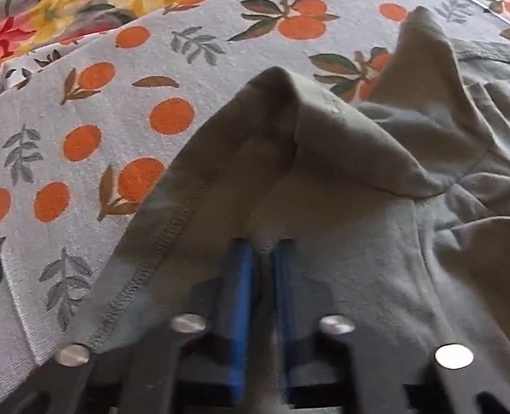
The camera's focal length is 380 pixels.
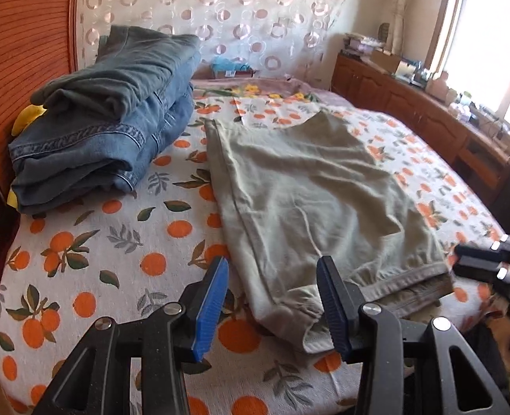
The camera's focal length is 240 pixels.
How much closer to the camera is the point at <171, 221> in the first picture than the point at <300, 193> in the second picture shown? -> 9.7 cm
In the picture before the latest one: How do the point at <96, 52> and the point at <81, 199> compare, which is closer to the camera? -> The point at <81, 199>
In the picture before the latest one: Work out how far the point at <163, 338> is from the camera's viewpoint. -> 7.7 cm
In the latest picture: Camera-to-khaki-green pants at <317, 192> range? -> 23.9 cm
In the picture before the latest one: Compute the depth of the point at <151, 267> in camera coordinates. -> 13.0 cm
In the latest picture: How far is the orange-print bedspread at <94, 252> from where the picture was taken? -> 17.0 cm
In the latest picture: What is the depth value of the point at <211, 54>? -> 174.2 cm
